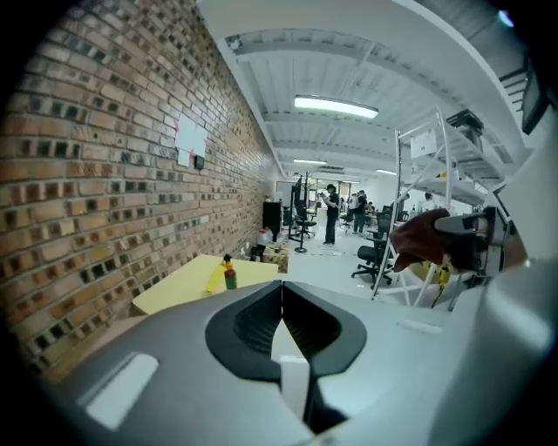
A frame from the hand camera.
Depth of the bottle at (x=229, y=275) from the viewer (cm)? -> I'd say 53.5 cm.
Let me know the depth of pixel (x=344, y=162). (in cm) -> About 393.6 cm from the camera.
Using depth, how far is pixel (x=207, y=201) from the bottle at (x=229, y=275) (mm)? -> Looks like 703 mm.
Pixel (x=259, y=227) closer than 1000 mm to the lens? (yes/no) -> no
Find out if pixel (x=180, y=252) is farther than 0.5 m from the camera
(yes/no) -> yes
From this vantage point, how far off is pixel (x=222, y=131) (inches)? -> The camera is 41.0 in from pixel (x=222, y=131).
